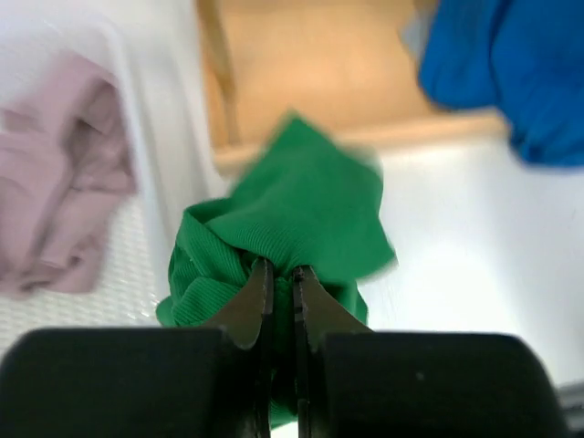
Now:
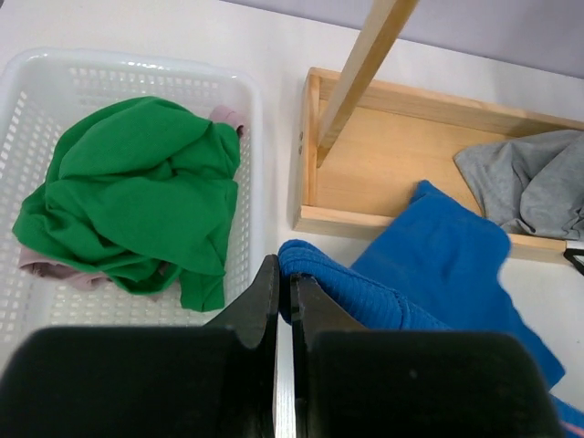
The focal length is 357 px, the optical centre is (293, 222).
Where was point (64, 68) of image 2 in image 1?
out of view
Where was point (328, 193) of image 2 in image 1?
[252, 121]
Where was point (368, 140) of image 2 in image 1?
[288, 41]
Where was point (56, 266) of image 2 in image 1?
out of view
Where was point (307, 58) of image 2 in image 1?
out of view
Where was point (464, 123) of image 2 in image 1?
out of view
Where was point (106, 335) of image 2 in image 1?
on the gripper
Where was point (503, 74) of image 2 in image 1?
out of view
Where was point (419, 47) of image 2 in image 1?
out of view
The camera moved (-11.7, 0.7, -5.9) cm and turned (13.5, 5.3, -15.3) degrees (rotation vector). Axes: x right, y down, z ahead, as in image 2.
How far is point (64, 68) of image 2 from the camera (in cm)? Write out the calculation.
Same point in image 1: out of view, so can't triangulate
Depth by eye ≈ 38.6 cm
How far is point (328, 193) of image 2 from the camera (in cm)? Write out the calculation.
Same point in image 1: (252, 121)
Lens distortion: small
With the camera's turn undone = (252, 121) rotated by (-13.5, -5.3, 15.3) degrees = (237, 195)
Disparity in x = 237 - 328 = -91 px
Pixels from centre = 237 - 293 = -56 px
Depth = (focal length · move right - pixels from centre · move ahead) / disparity = (357 · (-11.7) - (-56) · (-5.9)) / (-91) = (-4176.9 - 330.4) / (-91) = -4507.3 / (-91) = 49.5 cm
